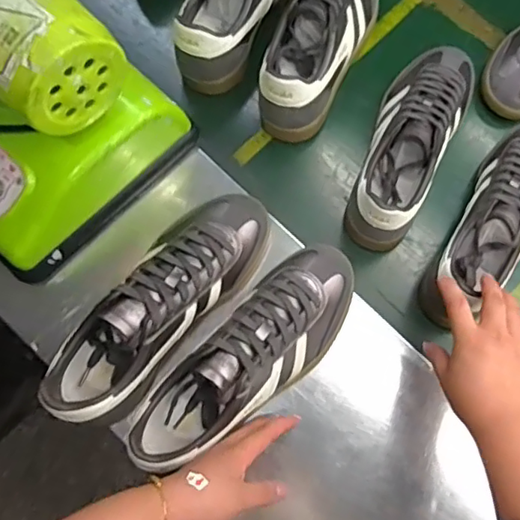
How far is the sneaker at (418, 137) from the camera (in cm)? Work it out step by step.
Opposite edges: (452, 46), (358, 244)
Actual size across the view ≈ 25.1 cm
Apparent size = √((452 − 358)² + (244 − 46)²) = 219 px
Focal length ≈ 560 px
Distance = focal length × actual size ÷ apparent size = 560 × 25.1 ÷ 219 = 64.2 cm
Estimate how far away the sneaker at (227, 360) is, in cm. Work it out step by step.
Opposite edges: (349, 260), (144, 471)
Actual size across the view ≈ 27.5 cm
Apparent size = √((349 − 144)² + (471 − 260)²) = 294 px
Distance = focal length × actual size ÷ apparent size = 560 × 27.5 ÷ 294 = 52.4 cm
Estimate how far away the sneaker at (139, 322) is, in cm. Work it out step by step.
Opposite edges: (256, 200), (57, 418)
Actual size across the view ≈ 28.0 cm
Apparent size = √((256 − 57)² + (418 − 200)²) = 295 px
Distance = focal length × actual size ÷ apparent size = 560 × 28.0 ÷ 295 = 53.2 cm
